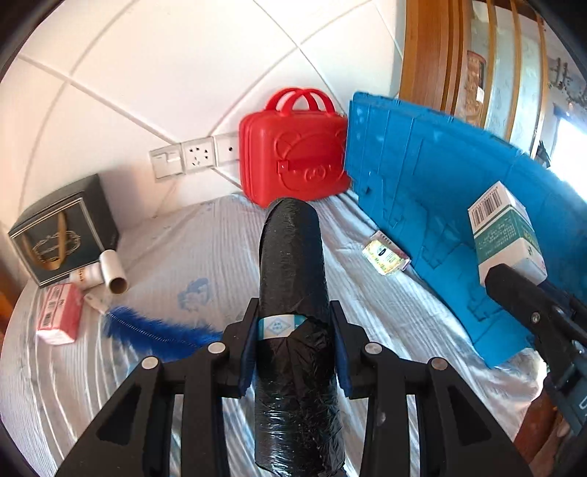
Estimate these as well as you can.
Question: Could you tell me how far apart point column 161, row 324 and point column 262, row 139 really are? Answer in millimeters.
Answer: roughly 383 millimeters

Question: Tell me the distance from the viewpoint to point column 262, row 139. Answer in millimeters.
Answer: roughly 418 millimeters

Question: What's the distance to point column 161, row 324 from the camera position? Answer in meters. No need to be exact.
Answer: roughly 0.27 meters

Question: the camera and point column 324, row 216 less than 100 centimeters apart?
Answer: yes

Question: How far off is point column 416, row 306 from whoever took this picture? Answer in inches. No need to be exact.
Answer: roughly 14 inches

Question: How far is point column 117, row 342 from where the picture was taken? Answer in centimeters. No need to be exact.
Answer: roughly 25 centimeters

